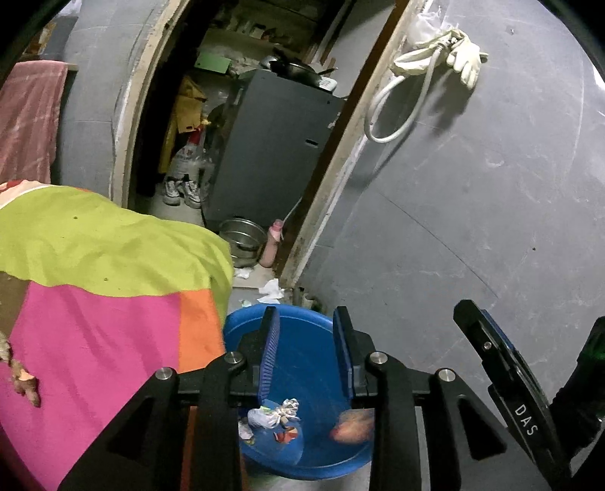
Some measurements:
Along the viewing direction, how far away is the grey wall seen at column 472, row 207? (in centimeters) 45.5cm
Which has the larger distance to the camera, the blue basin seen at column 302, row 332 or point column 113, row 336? The blue basin seen at column 302, row 332
